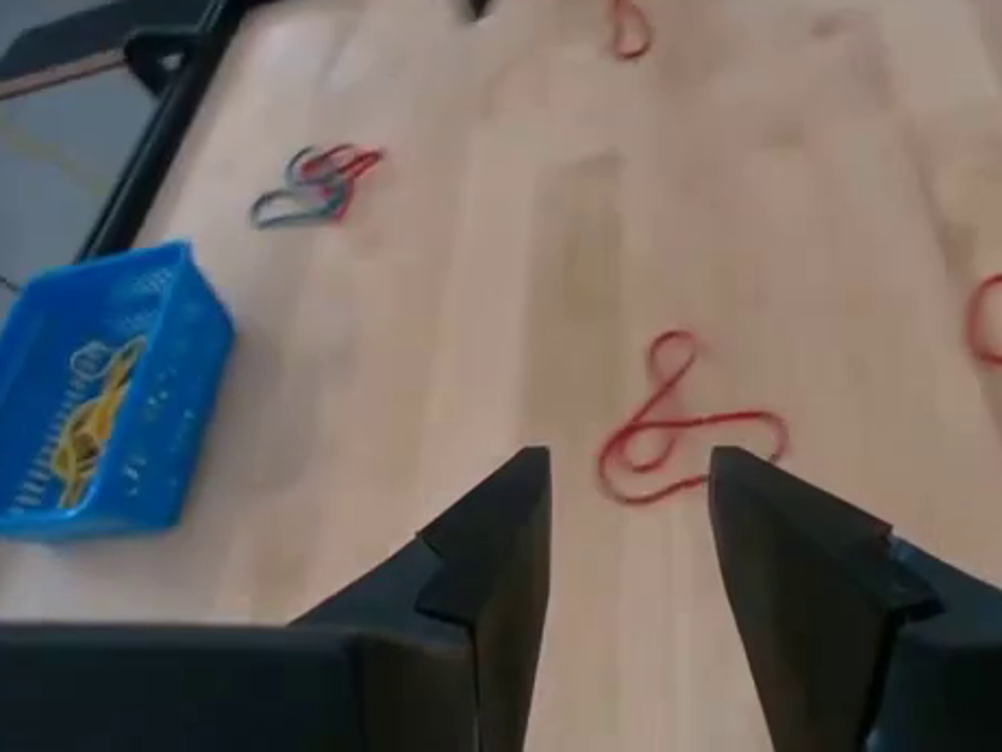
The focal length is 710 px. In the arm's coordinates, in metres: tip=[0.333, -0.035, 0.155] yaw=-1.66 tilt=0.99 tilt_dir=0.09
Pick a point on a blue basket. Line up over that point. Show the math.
Blue basket: at (116, 298)
Going straight down, the gripper lands at: (729, 691)
Error right in the image ≈ -0.310 m
Error up in the image ≈ 0.214 m
Image right, in the arm's axes = (cos(yaw), sin(yaw)) = (cos(-1.66), sin(-1.66)) = (-0.089, -0.996)
Image up, in the arm's axes = (-sin(yaw), cos(yaw)) = (0.996, -0.089)
Move = error right * image right + error up * image up = -0.310 * (-0.089, -0.996) + 0.214 * (0.996, -0.089) = (0.241, 0.290) m
Goal = tip + move = (0.333, -0.035) + (0.241, 0.290) = (0.574, 0.255) m
Length of the move = sqrt(0.241^2 + 0.290^2) = 0.377 m
Already lined up (within 0.02 m)? 0.377 >= 0.02, so no
